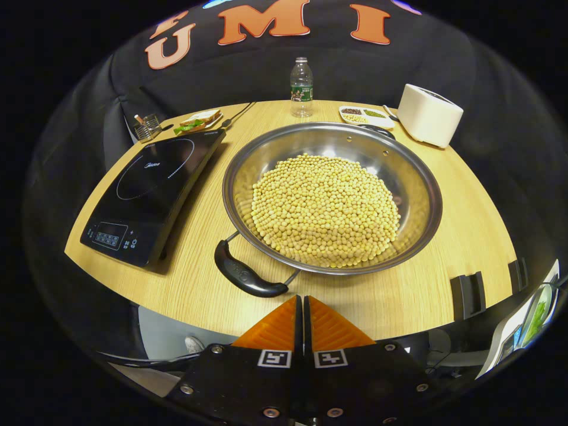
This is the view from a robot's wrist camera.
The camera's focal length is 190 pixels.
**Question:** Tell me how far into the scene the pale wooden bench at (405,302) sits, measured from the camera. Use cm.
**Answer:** 16.3cm.

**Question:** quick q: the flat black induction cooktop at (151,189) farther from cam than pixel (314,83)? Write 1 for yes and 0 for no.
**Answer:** 0

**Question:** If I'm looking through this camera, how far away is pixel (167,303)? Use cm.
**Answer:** 19.1cm.

